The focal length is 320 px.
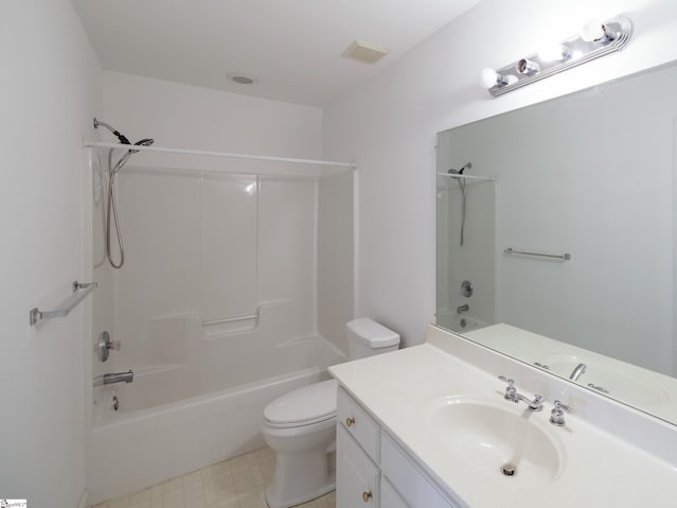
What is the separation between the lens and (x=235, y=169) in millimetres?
2571

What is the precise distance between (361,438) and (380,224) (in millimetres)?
1268

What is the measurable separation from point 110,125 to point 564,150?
2550 millimetres

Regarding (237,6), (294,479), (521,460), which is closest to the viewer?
(521,460)

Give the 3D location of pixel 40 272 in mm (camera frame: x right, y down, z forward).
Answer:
(-1043, 63, 1134)

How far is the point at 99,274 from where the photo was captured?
6.29 feet

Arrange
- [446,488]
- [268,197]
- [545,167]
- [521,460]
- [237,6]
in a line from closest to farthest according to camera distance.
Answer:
[446,488]
[521,460]
[545,167]
[237,6]
[268,197]

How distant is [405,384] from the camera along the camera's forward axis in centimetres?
121

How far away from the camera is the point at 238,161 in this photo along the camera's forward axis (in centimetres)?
257

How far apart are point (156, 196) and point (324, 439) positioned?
1954 mm

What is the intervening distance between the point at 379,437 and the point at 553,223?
0.96 m

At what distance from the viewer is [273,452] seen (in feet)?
6.83

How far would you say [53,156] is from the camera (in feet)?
4.08

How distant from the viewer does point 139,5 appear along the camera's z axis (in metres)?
1.43

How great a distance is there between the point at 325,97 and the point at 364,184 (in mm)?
862

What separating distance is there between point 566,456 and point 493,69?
4.50ft

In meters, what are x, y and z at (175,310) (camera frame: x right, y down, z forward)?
(-1.22, 0.42, 2.42)

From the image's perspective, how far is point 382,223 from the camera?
6.69 ft

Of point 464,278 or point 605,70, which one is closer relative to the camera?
point 605,70

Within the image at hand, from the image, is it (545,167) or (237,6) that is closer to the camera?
(545,167)

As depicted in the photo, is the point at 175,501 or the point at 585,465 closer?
the point at 585,465

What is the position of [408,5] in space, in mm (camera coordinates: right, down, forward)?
(306, -1084, 1411)

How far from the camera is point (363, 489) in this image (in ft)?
3.65
